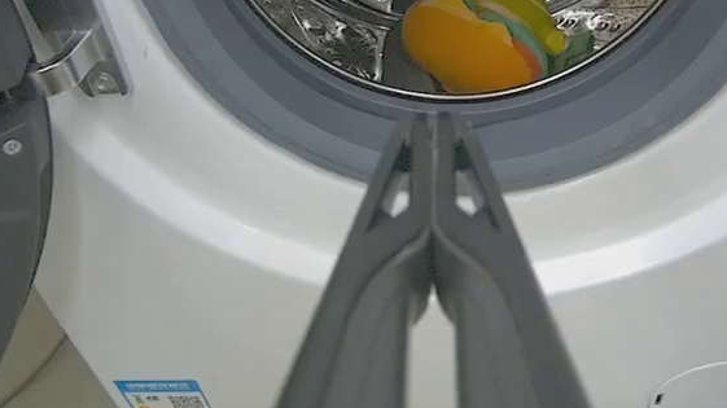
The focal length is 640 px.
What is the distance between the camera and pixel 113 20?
346 mm

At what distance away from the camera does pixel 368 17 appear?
720 millimetres

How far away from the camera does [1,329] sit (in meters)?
0.37

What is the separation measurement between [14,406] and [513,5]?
2.143ft

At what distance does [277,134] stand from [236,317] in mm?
161

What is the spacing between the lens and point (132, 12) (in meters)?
0.34

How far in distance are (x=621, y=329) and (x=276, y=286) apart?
0.809ft

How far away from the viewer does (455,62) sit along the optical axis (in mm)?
581

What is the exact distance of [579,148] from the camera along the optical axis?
370mm

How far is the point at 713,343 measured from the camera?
466mm

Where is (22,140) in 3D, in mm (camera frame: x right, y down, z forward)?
(-163, -32, 324)

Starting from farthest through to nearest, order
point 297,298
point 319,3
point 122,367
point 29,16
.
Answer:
point 319,3, point 122,367, point 297,298, point 29,16

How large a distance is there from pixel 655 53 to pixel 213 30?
0.848 ft

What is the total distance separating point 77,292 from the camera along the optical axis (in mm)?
481

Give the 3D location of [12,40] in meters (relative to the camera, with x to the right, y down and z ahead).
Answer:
(-0.164, -0.077, 0.307)

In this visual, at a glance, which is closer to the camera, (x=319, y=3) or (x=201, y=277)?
(x=201, y=277)

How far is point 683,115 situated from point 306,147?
0.22 m

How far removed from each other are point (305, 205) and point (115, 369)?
233 millimetres

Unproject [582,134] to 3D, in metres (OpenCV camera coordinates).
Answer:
(0.130, -0.041, 0.370)

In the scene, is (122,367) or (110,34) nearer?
(110,34)

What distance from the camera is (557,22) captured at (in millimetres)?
641

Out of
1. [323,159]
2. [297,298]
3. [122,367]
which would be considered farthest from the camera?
[122,367]
